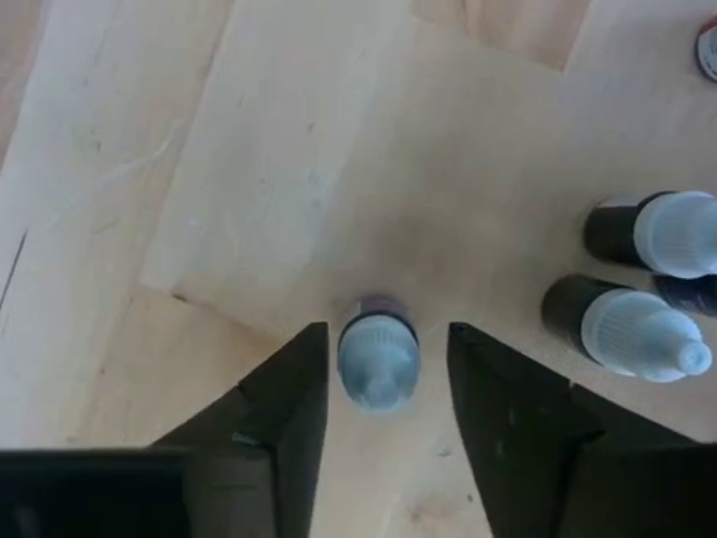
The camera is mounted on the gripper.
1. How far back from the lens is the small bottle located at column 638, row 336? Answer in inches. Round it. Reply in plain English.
Seen from the camera, the small bottle located at column 638, row 336 lies at a depth of 4 in.
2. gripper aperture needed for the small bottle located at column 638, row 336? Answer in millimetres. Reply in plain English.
The small bottle located at column 638, row 336 measures 17 mm across.
